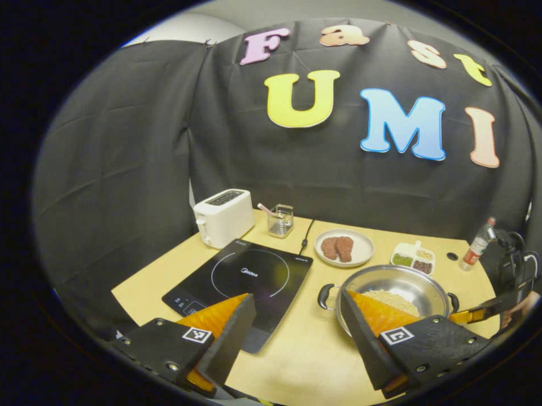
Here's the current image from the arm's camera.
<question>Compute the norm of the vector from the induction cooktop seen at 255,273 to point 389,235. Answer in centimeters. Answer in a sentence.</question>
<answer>Going straight from the induction cooktop seen at 255,273 to point 389,235 covers 57.7 cm.</answer>
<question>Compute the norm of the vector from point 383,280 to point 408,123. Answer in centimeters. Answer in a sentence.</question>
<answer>Going straight from point 383,280 to point 408,123 covers 67.6 cm.</answer>
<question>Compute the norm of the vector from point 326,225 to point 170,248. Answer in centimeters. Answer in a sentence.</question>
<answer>Going straight from point 326,225 to point 170,248 covers 95.3 cm.</answer>
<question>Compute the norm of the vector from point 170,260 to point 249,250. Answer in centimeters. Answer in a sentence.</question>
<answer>Going straight from point 170,260 to point 249,250 covers 31.7 cm.</answer>
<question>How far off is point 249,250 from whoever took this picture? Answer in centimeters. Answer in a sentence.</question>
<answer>Point 249,250 is at a depth of 56.1 cm.</answer>
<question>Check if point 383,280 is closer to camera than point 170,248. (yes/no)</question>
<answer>Yes.</answer>
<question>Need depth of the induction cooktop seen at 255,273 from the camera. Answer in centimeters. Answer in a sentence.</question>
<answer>From where the picture was taken, the induction cooktop seen at 255,273 is about 45.3 cm away.</answer>
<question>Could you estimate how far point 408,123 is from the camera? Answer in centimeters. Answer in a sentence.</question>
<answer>Looking through the camera, point 408,123 is about 50.1 cm away.</answer>
